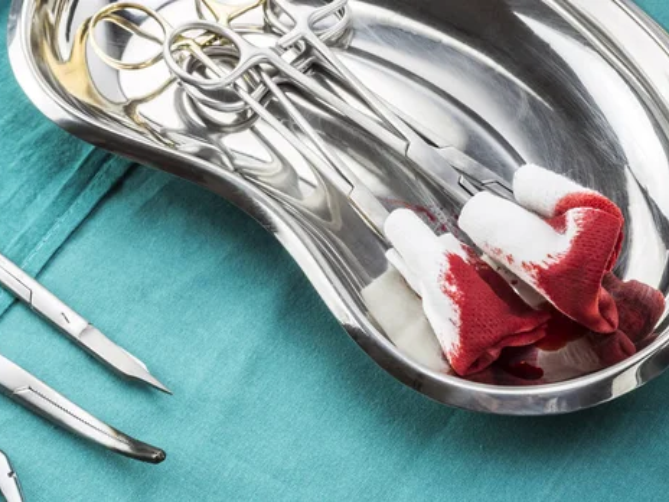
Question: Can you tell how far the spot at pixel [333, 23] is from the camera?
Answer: 70.8 cm.

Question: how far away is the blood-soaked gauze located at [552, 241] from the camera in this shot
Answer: 58.8 cm.

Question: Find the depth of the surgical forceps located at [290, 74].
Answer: 67.0 cm.

